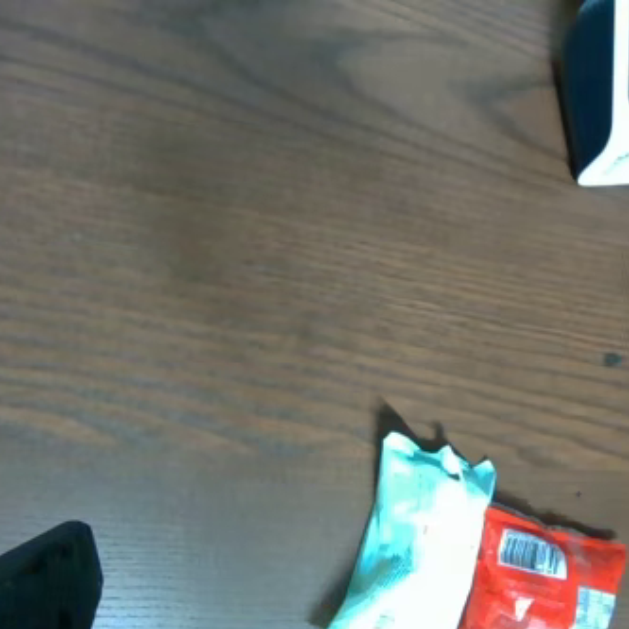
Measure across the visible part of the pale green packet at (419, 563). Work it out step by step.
Real size: about 6.7 cm
Edge pixels: (362, 545), (470, 580)
Apparent size = sqrt((470 - 362)^2 + (580 - 545)^2) = 114 px
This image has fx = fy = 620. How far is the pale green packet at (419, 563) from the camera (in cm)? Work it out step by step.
Depth = focal length * real size / apparent size = 620 * 6.7 / 114 = 36.4 cm
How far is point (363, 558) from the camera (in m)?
0.353
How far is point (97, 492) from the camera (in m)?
0.322
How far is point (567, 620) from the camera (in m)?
0.357
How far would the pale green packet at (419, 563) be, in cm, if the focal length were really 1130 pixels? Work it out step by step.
Depth = focal length * real size / apparent size = 1130 * 6.7 / 114 = 66.4 cm
